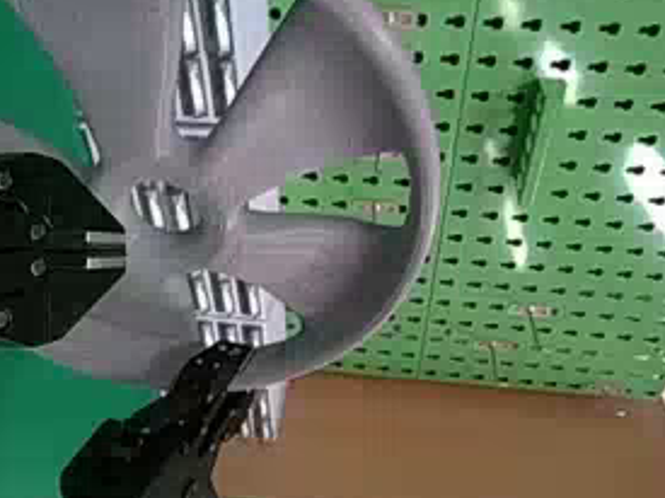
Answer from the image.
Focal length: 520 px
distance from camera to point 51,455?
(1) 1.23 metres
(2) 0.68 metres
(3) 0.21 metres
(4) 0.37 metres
(2)
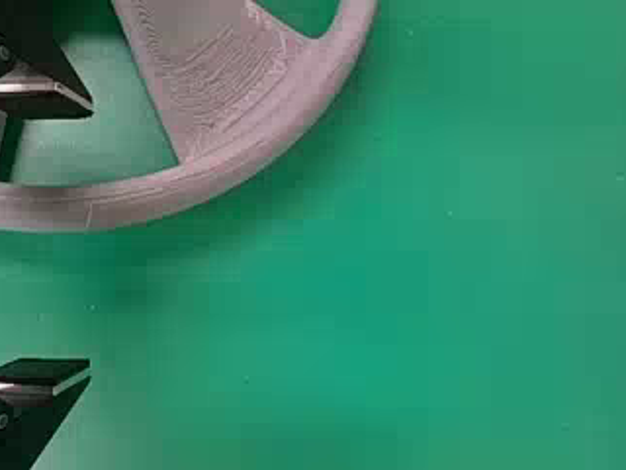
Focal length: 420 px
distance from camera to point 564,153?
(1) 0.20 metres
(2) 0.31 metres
(2)
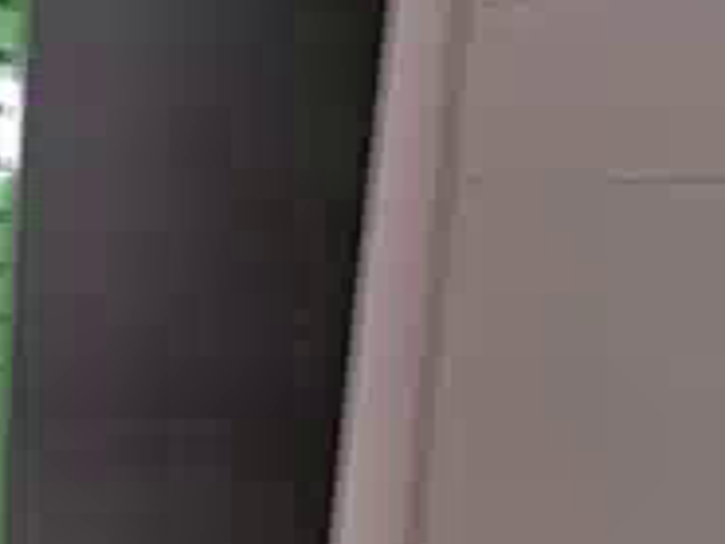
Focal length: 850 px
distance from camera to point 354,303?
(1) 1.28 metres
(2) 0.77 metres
(1)
